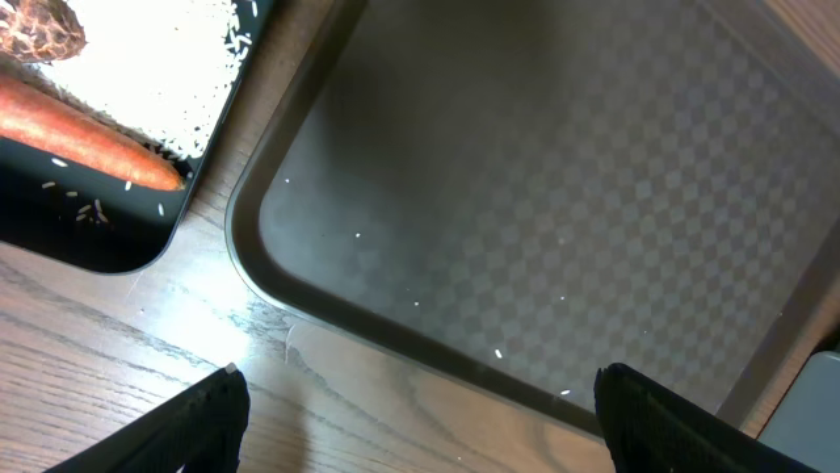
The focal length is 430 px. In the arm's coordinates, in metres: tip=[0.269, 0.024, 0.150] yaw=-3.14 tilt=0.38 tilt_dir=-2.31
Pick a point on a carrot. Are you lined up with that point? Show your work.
Carrot: pixel (42, 124)
Where the gripper would land: (350, 246)
Error right in the image ≈ -0.133 m
Error up in the image ≈ 0.063 m
Image right, in the arm's axes = (cos(yaw), sin(yaw)) = (cos(-3.14), sin(-3.14)) = (-1.000, -0.002)
Image up, in the arm's axes = (-sin(yaw), cos(yaw)) = (0.002, -1.000)
Move = error right × image right + error up × image up = -0.133 × (-1.000, -0.002) + 0.063 × (0.002, -1.000) = (0.133, -0.063) m
New position = tip + move = (0.269, 0.024) + (0.133, -0.063) = (0.402, -0.039) m
Length of the move = √(0.133² + (-0.063)²) = 0.147 m
Lined up (within 0.02 m)? 0.147 ≥ 0.02, so no
